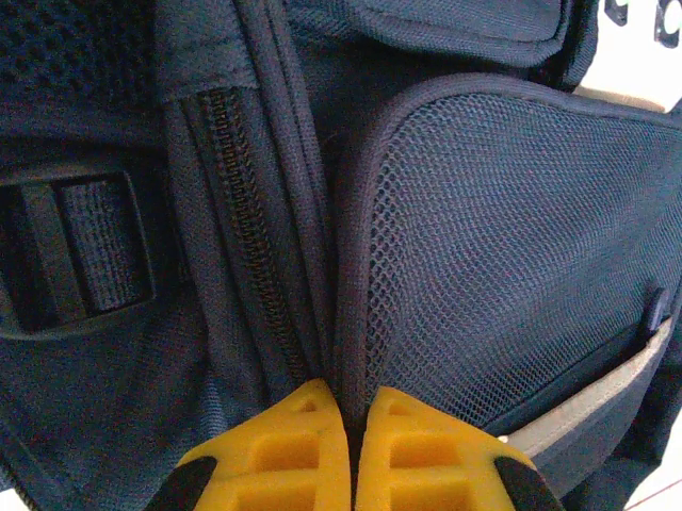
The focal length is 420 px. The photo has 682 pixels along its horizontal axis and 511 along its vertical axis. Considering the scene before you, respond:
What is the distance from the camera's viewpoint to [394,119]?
0.281 feet

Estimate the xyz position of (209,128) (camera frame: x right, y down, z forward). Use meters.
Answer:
(-0.025, -0.025, 0.080)

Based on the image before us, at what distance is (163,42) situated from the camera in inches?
3.02

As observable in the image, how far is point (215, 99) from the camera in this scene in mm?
78

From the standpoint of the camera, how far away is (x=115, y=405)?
0.102 metres

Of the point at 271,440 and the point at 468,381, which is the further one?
the point at 468,381

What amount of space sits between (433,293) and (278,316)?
0.040m

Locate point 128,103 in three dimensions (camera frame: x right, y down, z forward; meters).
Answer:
(-0.043, -0.031, 0.085)

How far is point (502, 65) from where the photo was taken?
0.120 m

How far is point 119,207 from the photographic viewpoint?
84mm

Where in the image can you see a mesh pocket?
[501, 256]

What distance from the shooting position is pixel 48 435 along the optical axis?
96mm

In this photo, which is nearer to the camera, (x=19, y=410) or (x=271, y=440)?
(x=271, y=440)

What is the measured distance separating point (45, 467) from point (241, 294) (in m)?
0.061

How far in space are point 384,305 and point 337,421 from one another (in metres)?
0.027

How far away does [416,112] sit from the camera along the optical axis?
88 mm

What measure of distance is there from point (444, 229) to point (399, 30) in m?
0.047

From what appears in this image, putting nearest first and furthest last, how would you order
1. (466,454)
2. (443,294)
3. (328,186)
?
(466,454)
(328,186)
(443,294)
